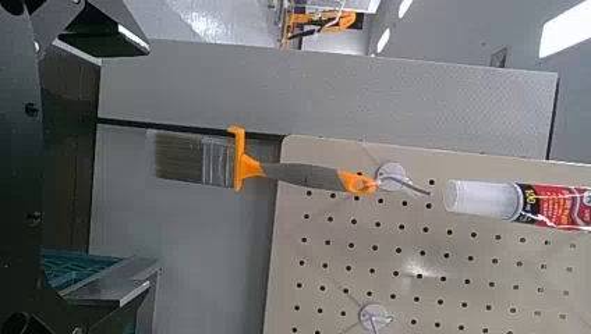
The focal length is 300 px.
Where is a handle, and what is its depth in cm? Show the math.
Position in the image: (300, 174)
Endpoints: (263, 169), (375, 185)
Size in pixels = √((375 - 263)² + (185 - 169)²) = 113 px
Physical size ≈ 11.2 cm
Depth = focal length · physical size / size in pixels = 300 · 11.2 / 113 = 29.7 cm
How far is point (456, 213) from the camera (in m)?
0.361
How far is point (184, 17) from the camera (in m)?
1.489
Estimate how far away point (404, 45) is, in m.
2.777
